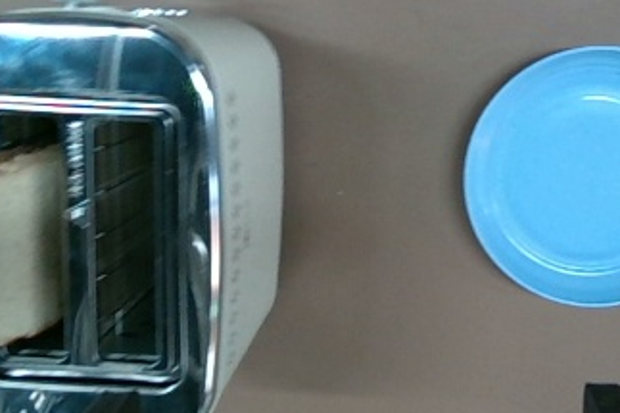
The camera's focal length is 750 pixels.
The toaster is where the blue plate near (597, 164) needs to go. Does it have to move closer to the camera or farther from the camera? closer
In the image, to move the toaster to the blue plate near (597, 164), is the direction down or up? down
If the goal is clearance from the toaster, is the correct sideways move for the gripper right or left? right
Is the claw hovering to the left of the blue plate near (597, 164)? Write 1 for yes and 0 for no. 1
